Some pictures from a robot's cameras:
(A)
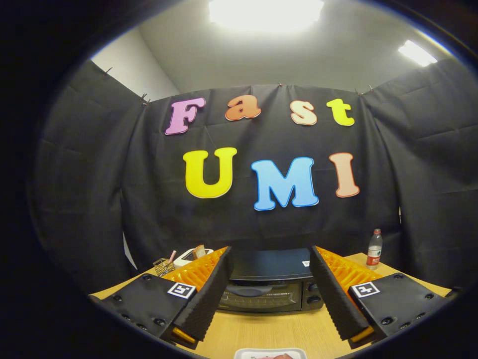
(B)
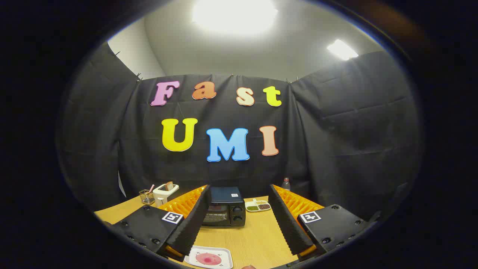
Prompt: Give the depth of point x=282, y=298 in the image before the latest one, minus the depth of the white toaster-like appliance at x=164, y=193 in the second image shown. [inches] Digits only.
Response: -7.5

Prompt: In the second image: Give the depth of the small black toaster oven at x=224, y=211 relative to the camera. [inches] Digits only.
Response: 16.2

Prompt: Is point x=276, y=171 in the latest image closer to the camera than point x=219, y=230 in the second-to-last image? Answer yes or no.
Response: no

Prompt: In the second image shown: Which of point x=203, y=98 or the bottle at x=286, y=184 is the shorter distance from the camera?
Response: bottle at x=286, y=184

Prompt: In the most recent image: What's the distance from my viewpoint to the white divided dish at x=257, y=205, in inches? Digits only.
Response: 26.1

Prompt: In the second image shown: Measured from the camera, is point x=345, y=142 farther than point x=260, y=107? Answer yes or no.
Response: no

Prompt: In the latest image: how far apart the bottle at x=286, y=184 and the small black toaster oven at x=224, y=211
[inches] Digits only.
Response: 17.2

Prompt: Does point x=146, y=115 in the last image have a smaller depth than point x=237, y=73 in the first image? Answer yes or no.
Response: yes

